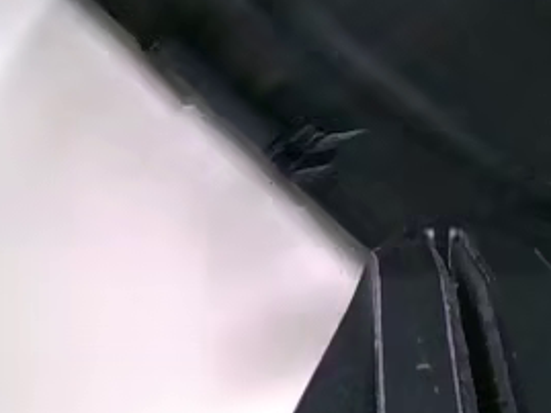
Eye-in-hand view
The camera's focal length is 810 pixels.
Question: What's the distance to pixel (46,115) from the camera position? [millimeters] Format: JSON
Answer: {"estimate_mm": 183}

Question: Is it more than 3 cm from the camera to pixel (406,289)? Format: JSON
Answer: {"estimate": true}

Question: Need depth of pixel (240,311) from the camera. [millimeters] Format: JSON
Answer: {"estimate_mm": 147}

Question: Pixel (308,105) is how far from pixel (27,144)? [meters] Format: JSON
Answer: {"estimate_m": 0.084}

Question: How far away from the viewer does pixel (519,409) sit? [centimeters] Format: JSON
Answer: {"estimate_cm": 6.3}

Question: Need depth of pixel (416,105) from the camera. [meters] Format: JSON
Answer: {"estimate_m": 0.119}

